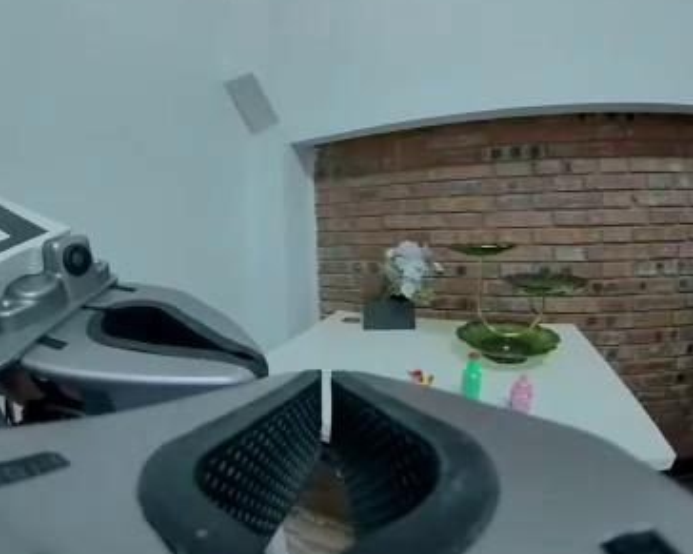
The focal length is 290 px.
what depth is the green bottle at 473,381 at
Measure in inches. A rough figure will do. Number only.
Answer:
19
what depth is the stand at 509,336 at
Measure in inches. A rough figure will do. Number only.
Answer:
26
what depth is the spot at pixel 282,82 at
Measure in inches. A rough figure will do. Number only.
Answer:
37
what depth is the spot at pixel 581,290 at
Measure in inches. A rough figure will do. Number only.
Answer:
33
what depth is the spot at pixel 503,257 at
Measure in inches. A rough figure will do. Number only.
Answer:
37
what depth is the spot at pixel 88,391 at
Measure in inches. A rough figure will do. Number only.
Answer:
4
